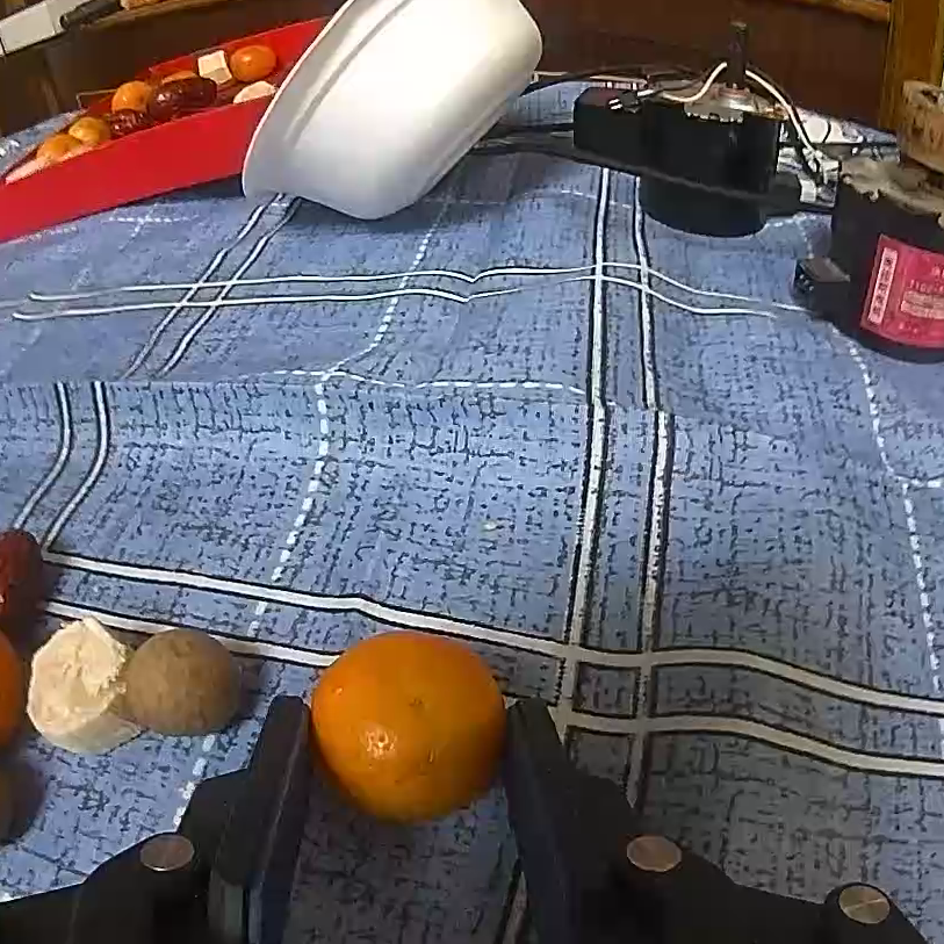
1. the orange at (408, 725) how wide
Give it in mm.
around 31 mm
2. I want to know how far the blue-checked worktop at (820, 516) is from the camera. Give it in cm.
around 14.9 cm
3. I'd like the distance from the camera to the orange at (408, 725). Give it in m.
around 0.107 m
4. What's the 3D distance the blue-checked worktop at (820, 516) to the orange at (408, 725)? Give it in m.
around 0.112 m
